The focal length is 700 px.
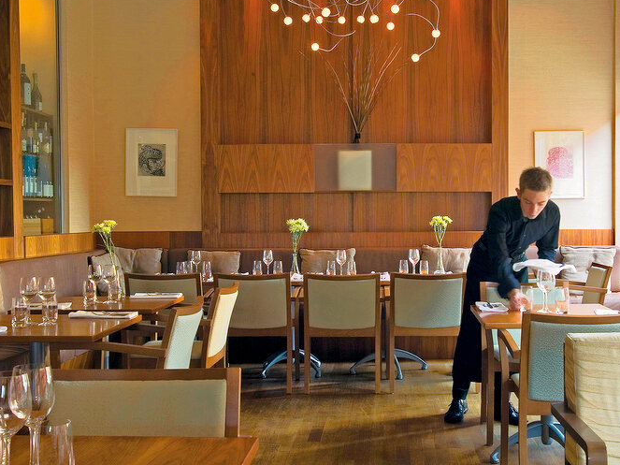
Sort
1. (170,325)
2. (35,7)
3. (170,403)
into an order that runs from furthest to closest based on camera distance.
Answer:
1. (35,7)
2. (170,325)
3. (170,403)

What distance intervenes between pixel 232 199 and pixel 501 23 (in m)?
3.54

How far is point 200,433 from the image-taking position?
1.84 m

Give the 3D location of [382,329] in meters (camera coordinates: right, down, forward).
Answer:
(0.67, 0.89, 6.38)

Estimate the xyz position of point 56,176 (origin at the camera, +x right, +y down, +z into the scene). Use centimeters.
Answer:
(-252, -56, 731)

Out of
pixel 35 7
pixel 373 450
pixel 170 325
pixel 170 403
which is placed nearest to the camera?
pixel 170 403

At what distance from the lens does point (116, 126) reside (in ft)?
26.3

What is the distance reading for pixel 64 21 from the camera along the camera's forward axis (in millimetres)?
7371

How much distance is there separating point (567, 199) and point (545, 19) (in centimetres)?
203

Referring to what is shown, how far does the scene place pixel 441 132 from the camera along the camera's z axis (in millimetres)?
7728

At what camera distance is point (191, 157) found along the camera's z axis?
7.93 meters

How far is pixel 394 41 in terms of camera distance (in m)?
7.73

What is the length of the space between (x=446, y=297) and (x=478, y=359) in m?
0.94

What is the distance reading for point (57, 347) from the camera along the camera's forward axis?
3.92 metres

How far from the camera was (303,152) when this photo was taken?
772 centimetres

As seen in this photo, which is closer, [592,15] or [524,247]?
[524,247]

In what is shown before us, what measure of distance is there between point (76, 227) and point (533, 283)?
5170 mm

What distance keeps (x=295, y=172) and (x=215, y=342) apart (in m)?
4.17

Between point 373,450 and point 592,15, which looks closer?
point 373,450

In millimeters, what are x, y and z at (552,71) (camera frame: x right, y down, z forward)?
(2706, -1800, 7631)

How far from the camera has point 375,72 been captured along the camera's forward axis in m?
7.73

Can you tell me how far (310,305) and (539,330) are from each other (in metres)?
2.52
